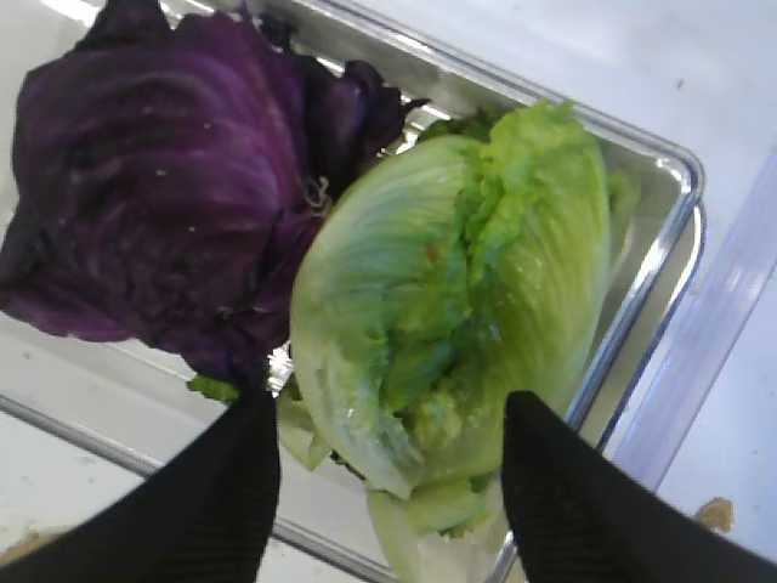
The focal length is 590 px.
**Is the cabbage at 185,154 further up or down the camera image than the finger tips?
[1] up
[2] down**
[1] up

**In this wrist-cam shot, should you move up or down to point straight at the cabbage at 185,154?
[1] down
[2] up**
[2] up

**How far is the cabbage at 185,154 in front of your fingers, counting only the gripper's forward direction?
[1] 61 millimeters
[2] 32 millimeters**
[1] 61 millimeters

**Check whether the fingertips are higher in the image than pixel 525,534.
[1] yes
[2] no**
[1] yes

